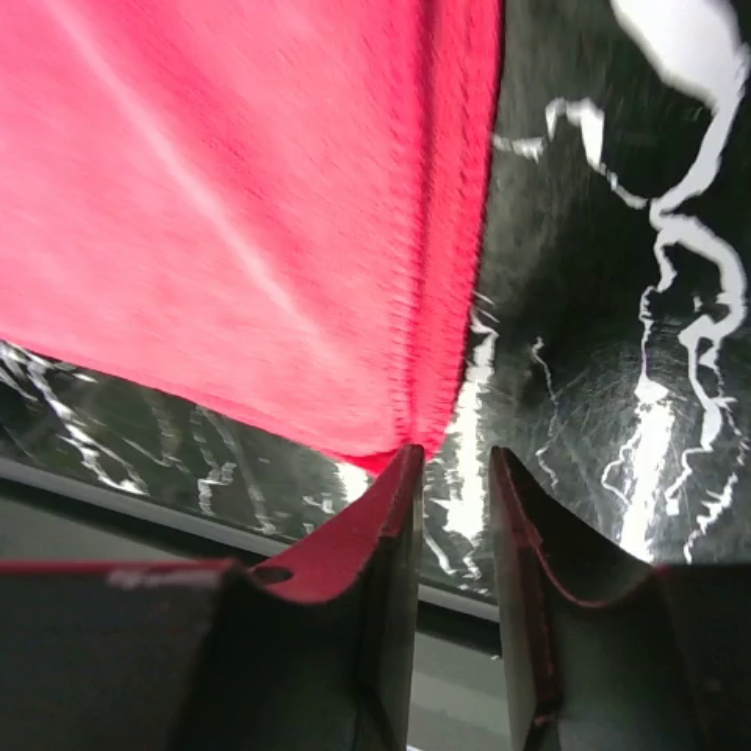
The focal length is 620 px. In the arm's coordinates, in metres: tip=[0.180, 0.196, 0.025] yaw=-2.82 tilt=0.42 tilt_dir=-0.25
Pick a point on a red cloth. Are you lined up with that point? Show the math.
Red cloth: pixel (222, 196)
Where the gripper would land: (477, 422)
Offset right in the picture: about -0.057 m
Offset up in the picture: about 0.057 m
Picture right, in the arm's axes = (cos(yaw), sin(yaw)) = (cos(-2.82), sin(-2.82)) = (-0.949, -0.316)
Picture up, in the arm's axes = (-sin(yaw), cos(yaw)) = (0.316, -0.949)
Move = offset right * picture right + offset up * picture up = -0.057 * (-0.949, -0.316) + 0.057 * (0.316, -0.949) = (0.072, -0.036) m
Goal = tip + move = (0.180, 0.196) + (0.072, -0.036) = (0.252, 0.160) m
Length of the move = sqrt(0.072^2 + (-0.036)^2) = 0.080 m
Lined up (within 0.02 m)? 0.080 >= 0.02, so no
